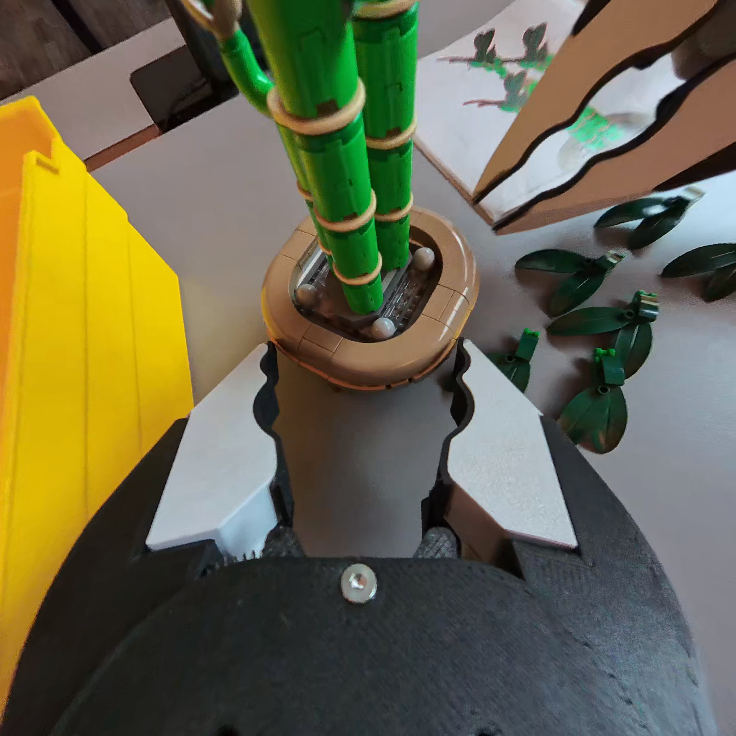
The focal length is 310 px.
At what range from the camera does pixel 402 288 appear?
139mm

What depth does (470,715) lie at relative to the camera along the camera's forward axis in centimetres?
3.8

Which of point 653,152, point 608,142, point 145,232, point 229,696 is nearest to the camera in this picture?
point 229,696

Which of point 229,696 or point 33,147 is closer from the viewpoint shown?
point 229,696

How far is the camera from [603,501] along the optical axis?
0.066 meters

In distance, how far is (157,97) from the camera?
293mm

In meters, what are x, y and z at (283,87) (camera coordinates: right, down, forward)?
(-0.015, -0.050, 0.056)

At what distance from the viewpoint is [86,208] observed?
13.9 centimetres

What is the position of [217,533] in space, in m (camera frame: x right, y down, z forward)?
(-0.030, 0.033, 0.061)

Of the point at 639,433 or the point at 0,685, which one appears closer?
the point at 0,685

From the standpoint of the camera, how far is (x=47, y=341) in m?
0.097

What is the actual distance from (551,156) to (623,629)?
0.879 ft

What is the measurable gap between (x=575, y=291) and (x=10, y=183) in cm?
29.1

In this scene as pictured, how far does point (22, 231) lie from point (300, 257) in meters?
0.093

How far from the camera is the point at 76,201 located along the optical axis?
0.440 feet

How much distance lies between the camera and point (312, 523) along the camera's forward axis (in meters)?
0.157

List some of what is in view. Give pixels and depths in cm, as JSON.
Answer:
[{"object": "yellow bin", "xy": [79, 318], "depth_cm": 11.4}, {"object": "grey table", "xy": [207, 223], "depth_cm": 23.5}, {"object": "tan pot", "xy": [370, 358], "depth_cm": 12.5}, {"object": "booklet", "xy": [450, 119], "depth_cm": 23.9}]

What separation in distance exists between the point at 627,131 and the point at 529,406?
250 mm
